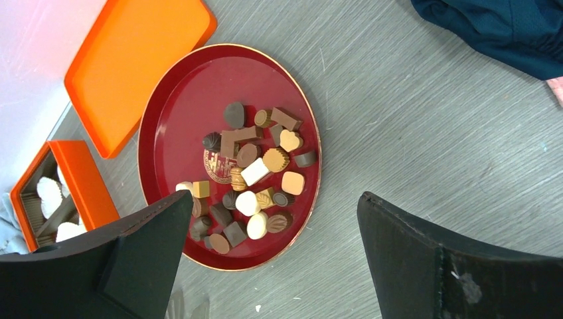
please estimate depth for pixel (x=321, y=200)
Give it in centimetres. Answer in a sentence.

As far as I can tell, pixel (x=321, y=200) is 34.8 cm from the camera.

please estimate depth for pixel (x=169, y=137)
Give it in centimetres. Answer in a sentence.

As far as I can tell, pixel (x=169, y=137) is 45.4 cm from the camera.

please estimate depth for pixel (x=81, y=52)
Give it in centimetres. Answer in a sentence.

As far as I can tell, pixel (x=81, y=52) is 52.5 cm from the camera.

